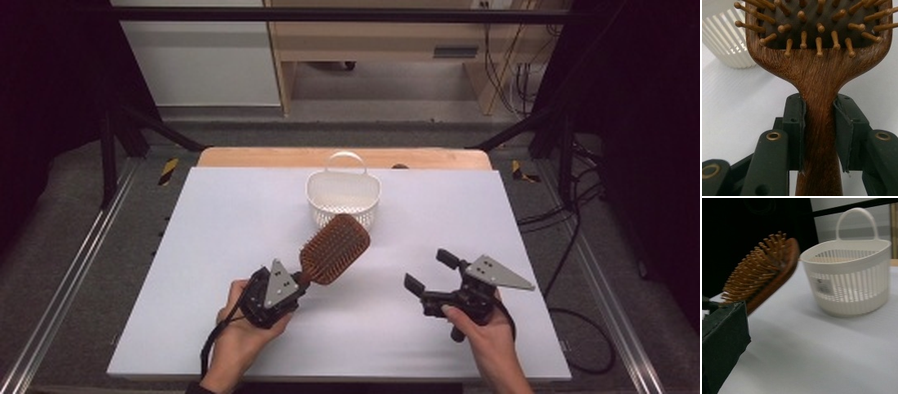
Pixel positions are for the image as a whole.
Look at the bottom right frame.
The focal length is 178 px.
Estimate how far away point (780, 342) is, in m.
0.287
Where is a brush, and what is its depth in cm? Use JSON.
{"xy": [762, 267], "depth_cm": 20.5}
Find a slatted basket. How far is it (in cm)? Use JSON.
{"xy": [850, 278], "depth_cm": 25.9}
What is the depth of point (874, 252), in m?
0.312
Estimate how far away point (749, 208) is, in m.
1.398
